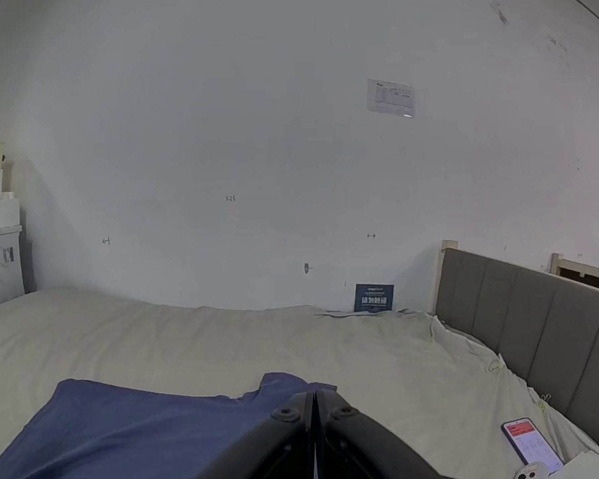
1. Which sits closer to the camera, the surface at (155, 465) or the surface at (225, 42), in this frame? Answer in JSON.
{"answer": "surface at (155, 465)"}
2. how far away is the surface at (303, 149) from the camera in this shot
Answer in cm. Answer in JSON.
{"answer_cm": 116.4}
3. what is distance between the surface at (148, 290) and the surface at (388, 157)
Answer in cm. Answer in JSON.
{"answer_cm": 123.9}
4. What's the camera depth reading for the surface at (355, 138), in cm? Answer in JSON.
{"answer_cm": 116.0}
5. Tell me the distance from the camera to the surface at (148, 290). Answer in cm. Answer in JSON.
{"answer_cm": 120.5}
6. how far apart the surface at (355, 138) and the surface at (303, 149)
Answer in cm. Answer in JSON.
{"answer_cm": 22.5}
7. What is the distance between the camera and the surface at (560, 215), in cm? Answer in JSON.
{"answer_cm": 118.3}
